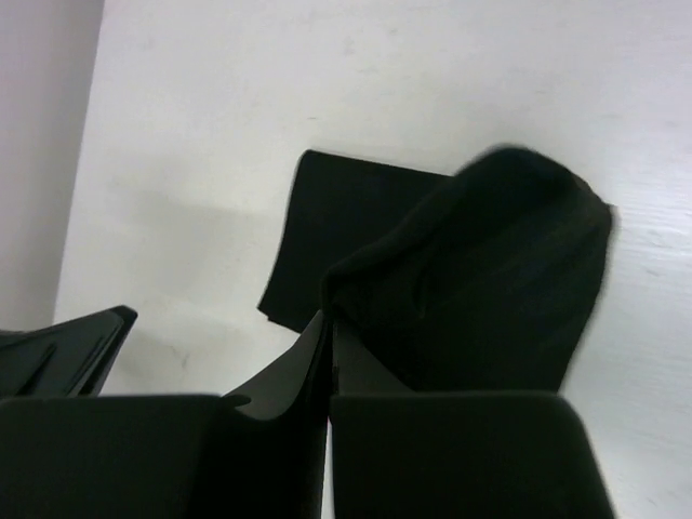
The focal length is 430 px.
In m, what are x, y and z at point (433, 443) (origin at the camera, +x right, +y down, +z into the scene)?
(0.006, 0.013, 0.031)

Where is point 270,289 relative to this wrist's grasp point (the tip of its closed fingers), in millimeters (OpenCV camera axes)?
(-66, 5, 243)

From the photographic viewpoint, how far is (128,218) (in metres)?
0.517

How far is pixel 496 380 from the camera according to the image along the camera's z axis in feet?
0.876

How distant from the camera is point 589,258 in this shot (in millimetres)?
263

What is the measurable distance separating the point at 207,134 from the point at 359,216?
21.7 centimetres

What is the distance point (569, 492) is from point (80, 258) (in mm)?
653

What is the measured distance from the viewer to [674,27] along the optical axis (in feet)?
0.831

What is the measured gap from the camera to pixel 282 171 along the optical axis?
39.8cm

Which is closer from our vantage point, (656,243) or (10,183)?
(656,243)

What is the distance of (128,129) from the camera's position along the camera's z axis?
52.9 centimetres

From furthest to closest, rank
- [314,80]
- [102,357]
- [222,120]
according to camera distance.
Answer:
[222,120] → [314,80] → [102,357]

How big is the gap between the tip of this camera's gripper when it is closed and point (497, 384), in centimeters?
16.5

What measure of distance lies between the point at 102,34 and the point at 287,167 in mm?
404

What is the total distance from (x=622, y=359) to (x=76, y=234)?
0.633 m

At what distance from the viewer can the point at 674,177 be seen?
248 millimetres

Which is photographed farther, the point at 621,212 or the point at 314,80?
the point at 314,80

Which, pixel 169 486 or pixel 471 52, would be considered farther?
pixel 471 52

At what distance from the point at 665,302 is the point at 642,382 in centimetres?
4.9

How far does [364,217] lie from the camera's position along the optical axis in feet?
1.131

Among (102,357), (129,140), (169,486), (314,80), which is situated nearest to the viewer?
(169,486)

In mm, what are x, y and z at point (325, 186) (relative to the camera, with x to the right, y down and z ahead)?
(-19, -66, 367)

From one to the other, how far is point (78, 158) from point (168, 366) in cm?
34.8

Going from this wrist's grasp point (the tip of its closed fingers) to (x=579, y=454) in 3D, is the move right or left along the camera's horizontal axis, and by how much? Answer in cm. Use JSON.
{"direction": "right", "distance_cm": 2.2}

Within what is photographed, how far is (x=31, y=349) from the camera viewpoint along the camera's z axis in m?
0.242

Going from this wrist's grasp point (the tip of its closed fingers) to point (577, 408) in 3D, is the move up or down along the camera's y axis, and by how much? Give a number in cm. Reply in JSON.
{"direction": "down", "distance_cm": 7.2}

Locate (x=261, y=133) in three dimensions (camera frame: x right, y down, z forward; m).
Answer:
(-0.085, -0.127, 0.415)
